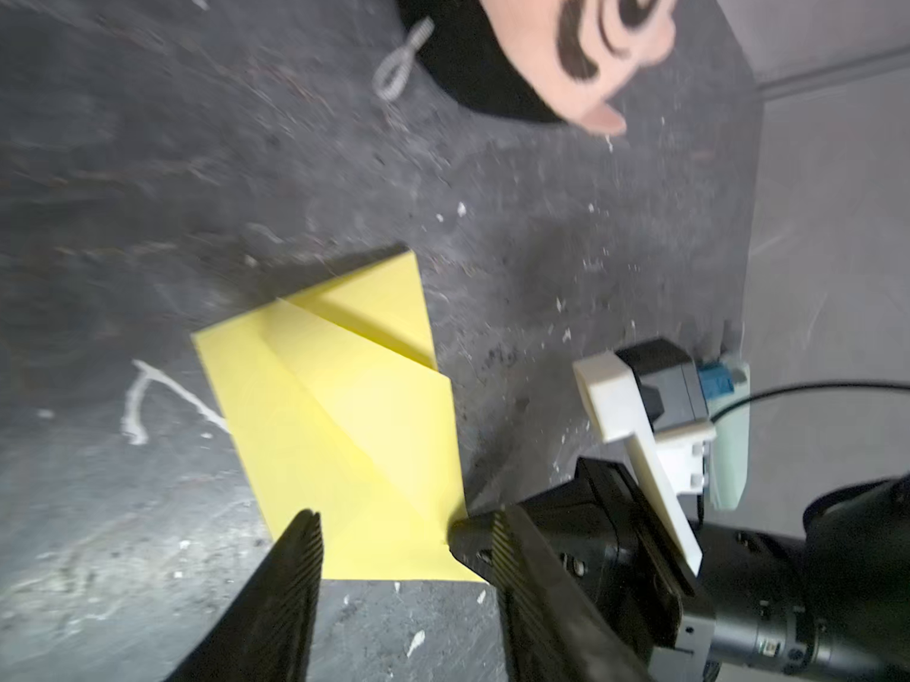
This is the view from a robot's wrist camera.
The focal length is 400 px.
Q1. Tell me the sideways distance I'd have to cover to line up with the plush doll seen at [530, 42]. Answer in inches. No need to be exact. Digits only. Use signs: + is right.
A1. 2

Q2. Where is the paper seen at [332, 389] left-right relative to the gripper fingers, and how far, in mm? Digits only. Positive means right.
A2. -30

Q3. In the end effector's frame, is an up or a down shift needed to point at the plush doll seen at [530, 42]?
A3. up

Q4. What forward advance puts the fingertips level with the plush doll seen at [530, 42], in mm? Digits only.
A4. 103

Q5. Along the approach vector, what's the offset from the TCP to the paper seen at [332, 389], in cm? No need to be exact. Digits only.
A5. 8

